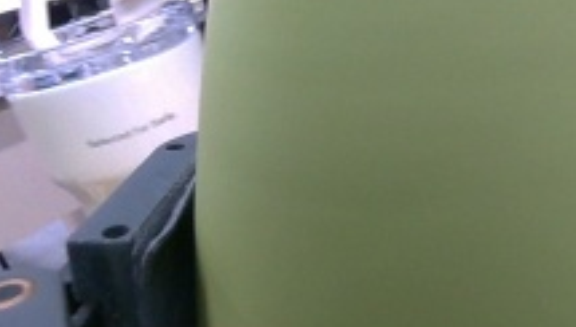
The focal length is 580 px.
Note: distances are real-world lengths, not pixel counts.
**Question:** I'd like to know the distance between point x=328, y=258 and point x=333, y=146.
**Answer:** 1.2cm

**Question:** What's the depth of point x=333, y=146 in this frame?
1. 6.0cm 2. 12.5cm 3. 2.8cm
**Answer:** 1.

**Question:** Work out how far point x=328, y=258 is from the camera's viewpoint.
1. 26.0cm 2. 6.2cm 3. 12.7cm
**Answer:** 2.

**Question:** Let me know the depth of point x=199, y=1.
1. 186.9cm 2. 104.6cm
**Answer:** 1.

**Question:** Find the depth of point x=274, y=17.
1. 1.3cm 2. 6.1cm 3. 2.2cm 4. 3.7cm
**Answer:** 2.

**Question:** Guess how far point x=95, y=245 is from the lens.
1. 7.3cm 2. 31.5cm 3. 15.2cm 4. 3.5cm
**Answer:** 1.

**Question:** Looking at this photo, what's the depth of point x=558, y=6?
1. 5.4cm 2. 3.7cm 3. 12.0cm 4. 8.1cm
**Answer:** 1.

